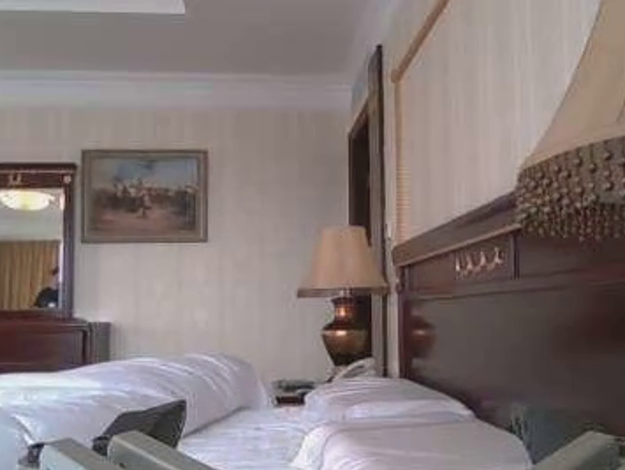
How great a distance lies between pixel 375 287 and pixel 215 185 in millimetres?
1794

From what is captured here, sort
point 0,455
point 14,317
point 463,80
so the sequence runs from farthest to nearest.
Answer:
point 14,317 → point 463,80 → point 0,455

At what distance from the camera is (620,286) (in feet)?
3.720

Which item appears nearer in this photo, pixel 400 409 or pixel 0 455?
pixel 0 455

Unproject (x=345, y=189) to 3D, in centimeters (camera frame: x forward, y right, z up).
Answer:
(465.1, 22.7, 30.5)

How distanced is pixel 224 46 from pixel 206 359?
2.464 meters

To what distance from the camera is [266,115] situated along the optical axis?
466.3cm

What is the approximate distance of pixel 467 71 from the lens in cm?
210.9

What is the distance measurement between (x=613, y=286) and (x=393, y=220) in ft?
6.768

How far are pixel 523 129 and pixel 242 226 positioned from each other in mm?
3078

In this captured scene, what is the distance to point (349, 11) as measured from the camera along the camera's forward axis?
3717 mm

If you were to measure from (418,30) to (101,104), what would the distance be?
103.79 inches

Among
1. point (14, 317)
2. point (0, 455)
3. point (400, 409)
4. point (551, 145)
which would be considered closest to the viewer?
point (551, 145)

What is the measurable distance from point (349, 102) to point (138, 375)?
319.8cm

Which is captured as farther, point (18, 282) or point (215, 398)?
point (18, 282)

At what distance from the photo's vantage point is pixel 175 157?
4.574 m

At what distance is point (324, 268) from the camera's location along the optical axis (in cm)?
319.4

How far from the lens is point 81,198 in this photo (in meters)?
4.492

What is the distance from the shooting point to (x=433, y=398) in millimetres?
1901

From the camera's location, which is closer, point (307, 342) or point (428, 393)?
point (428, 393)

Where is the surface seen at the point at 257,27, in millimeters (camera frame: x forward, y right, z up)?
(3884, -301, 1157)

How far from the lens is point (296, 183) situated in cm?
462.6

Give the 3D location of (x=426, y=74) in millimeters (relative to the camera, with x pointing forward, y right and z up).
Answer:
(2595, 429, 598)
